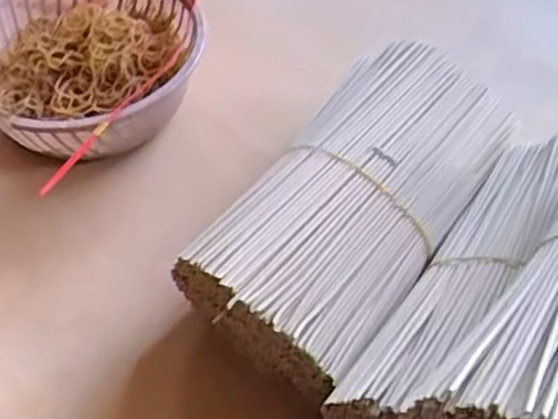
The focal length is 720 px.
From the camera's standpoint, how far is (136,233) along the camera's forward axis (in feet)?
2.196

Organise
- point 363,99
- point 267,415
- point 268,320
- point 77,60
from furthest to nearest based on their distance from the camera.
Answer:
point 77,60 → point 363,99 → point 267,415 → point 268,320

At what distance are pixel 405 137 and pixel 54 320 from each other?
0.340m

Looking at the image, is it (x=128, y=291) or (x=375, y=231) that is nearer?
(x=375, y=231)

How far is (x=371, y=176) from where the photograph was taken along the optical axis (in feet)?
1.917

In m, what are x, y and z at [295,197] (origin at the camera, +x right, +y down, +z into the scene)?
(0.013, -0.009, 0.563)

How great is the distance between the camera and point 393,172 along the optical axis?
590mm

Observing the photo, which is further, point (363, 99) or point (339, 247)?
point (363, 99)

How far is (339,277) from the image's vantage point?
0.541 metres

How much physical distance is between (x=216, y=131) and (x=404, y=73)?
21.3 centimetres

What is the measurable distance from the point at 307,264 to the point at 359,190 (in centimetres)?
8.1

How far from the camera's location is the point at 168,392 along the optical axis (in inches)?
22.92

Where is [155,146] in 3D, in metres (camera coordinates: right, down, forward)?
(-0.128, -0.065, 0.745)

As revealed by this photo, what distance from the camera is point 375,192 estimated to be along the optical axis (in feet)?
1.899

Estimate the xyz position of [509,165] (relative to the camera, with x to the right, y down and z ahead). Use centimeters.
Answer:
(19.7, -3.7, 62.2)

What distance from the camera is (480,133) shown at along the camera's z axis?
621 mm

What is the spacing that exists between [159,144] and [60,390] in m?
0.270

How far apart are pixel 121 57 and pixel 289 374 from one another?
38.9 centimetres

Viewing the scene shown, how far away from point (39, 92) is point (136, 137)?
0.121 m

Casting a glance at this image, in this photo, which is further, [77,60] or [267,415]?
[77,60]

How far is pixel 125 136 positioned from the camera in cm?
71.4

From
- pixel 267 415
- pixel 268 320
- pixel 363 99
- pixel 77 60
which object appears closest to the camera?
pixel 268 320

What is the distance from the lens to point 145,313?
2.045ft
